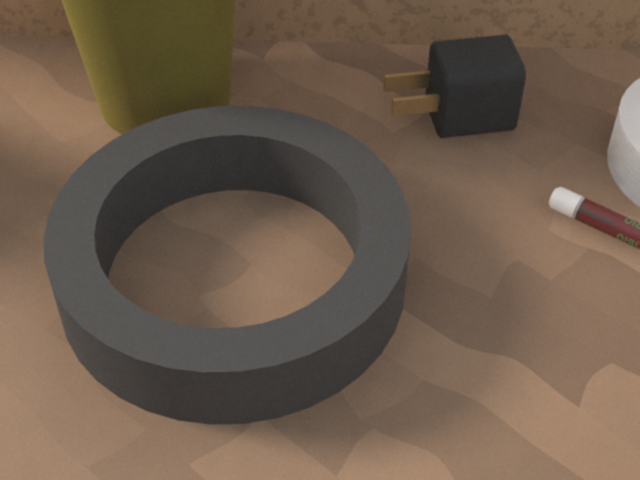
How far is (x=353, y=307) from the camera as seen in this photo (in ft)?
0.906

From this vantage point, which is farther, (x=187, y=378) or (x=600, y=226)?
(x=600, y=226)

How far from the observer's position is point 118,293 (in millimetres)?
279

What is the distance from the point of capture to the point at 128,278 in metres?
0.315

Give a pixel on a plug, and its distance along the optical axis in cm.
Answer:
[465,86], 33.9 cm

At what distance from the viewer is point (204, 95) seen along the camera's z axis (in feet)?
1.140

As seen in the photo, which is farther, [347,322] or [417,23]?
[417,23]

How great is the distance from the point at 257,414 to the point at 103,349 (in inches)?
1.74

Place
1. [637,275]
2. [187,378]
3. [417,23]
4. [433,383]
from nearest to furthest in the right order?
[187,378] < [433,383] < [637,275] < [417,23]

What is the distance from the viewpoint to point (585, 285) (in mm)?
313

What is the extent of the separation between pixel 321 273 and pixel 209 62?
80mm

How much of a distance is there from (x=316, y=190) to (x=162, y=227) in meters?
0.050

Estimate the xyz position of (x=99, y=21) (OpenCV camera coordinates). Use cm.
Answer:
(-6.7, -6.7, 31.6)

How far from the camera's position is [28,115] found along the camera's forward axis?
366 mm

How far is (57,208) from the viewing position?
301 millimetres

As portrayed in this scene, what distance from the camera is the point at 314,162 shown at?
319 mm

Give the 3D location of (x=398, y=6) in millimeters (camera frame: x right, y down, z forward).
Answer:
(29, -86, 382)

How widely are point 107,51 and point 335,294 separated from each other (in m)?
0.113
